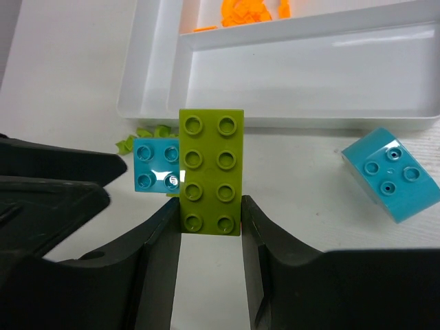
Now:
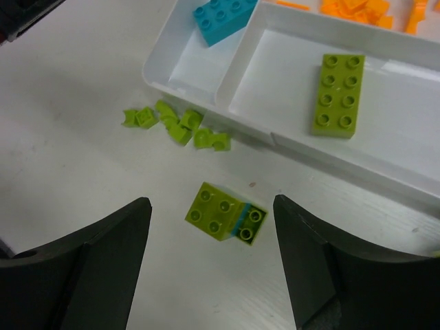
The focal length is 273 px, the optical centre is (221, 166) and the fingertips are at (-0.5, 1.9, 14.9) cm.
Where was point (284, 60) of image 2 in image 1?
[212, 67]
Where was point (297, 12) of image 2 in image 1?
[209, 32]
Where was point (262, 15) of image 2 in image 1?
[186, 44]
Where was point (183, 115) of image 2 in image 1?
[155, 131]
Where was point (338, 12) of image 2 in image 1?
[234, 21]
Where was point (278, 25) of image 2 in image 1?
[200, 46]
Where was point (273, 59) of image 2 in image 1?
[204, 69]
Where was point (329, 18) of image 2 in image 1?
[230, 29]
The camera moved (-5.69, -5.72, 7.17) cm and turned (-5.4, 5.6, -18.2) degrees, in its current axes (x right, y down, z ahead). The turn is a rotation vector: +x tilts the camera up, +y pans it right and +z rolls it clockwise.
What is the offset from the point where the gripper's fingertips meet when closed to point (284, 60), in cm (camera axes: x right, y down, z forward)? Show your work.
In image 1: (212, 67)
Lens distortion: small
Corrected for the turn = (212, 67) rotated by (5.4, -5.6, 18.2) degrees = (222, 35)
Parallax in x = 222 − 284 = -62 px
Pixels from centre = 222 − 221 = 1 px
Depth = (focal length × move right − pixels from centre × move ahead) ÷ parallax = (273 × (-5.69) − 1 × 7.17) ÷ (-62) = (-1553.37 − 7.17) ÷ (-62) = -1560.54 ÷ (-62) = 25.2 cm
Right of the camera = (x − centre x) × depth ÷ focal length = (284 − 221) × 25.2 ÷ 273 = 5.8 cm
Down from the camera = (y − centre y) × depth ÷ focal length = (60 − 166) × 25.2 ÷ 273 = -9.8 cm
Offset = (right, down, depth) − fingertips = (5.8, -9.8, 25.2) − (-0.5, 1.9, 14.9) = (6.3, -11.7, 10.3) cm
Would closing now pinch that exact spot? no
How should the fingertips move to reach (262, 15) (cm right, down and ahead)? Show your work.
In image 1: (186, 44)
Lens distortion: small
Corrected for the turn = (186, 44) rotated by (5.4, -5.6, 18.2) degrees = (203, 1)
Parallax in x = 203 − 262 = -59 px
Pixels from centre = 203 − 221 = -18 px
Depth = (focal length × move right − pixels from centre × move ahead) ÷ parallax = (273 × (-5.69) − (-18) × 7.17) ÷ (-59) = (-1553.37 − (-129.06)) ÷ (-59) = -1424.31 ÷ (-59) = 24.1 cm
Right of the camera ≈ 3.7 cm
Down from the camera ≈ -13.5 cm
Offset = (right, down, depth) − fingertips = (3.7, -13.5, 24.1) − (-0.5, 1.9, 14.9) = (4.2, -15.4, 9.2) cm
Would closing now pinch that exact spot? no
